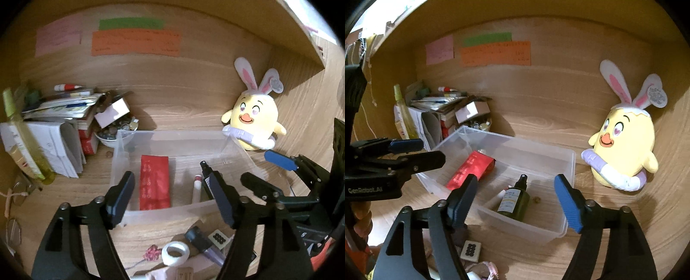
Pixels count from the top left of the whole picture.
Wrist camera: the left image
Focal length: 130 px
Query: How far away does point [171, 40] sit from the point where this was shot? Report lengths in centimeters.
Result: 24.6 cm
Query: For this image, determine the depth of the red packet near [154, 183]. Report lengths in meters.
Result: 0.232 m
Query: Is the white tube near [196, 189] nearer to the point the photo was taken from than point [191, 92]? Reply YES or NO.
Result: YES
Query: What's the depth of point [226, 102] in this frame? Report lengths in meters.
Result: 0.402 m
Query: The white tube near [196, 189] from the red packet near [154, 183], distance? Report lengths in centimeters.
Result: 8.1 cm
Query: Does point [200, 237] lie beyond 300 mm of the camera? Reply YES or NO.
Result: NO
